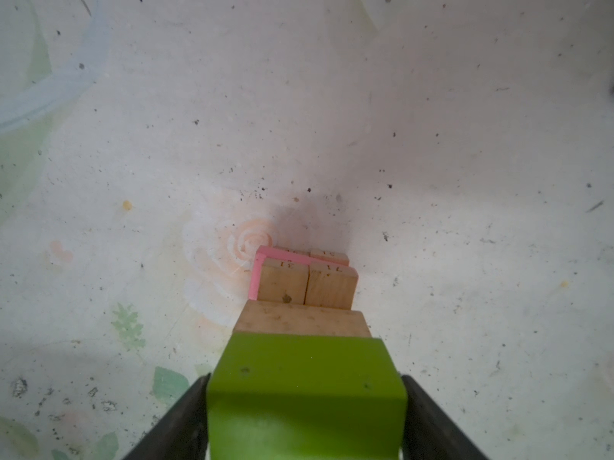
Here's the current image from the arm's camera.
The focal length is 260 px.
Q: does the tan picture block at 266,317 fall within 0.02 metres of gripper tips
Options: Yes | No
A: No
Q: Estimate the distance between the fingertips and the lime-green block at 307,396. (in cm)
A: 1.9 centimetres
